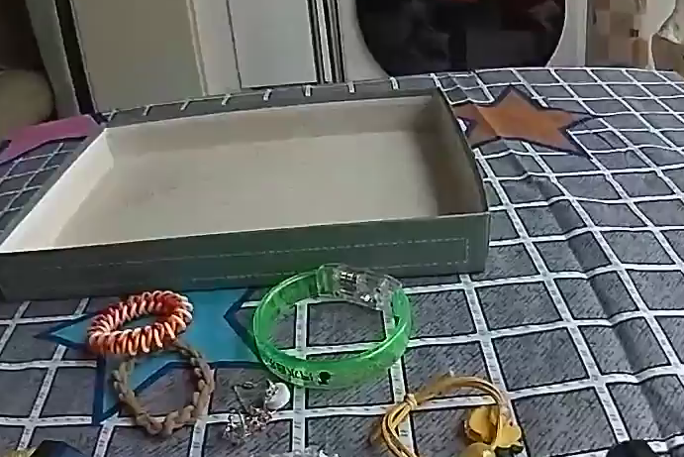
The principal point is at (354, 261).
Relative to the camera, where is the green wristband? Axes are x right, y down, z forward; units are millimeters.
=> [20, 9, 299]
